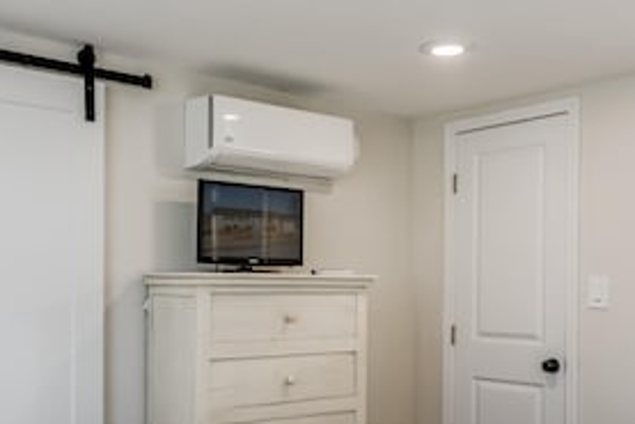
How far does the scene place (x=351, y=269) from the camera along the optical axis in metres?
3.83

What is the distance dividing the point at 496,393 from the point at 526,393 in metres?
0.16

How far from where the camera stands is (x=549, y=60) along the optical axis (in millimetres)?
3144

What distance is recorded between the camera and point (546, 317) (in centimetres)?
351

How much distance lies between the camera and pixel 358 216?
388 cm

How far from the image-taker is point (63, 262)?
2.79 m

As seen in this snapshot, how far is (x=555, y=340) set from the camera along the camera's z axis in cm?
347

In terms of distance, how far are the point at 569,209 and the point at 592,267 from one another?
0.27m

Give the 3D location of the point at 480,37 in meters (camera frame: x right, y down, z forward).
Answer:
(0.57, -0.61, 2.86)

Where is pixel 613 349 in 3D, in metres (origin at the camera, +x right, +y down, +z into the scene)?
(1.22, 0.58, 3.27)

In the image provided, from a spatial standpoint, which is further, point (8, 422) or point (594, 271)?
point (594, 271)

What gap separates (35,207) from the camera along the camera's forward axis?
2735 millimetres

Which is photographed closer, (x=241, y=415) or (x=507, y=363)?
(x=241, y=415)

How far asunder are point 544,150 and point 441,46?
3.01 ft

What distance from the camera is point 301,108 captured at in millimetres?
3680

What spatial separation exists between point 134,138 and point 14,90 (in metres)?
0.52

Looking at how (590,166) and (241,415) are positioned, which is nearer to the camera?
(241,415)

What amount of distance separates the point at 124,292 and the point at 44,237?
0.41 m

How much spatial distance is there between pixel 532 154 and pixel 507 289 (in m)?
0.63

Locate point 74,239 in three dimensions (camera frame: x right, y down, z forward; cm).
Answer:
(-92, 10, 283)

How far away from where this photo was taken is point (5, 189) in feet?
8.77
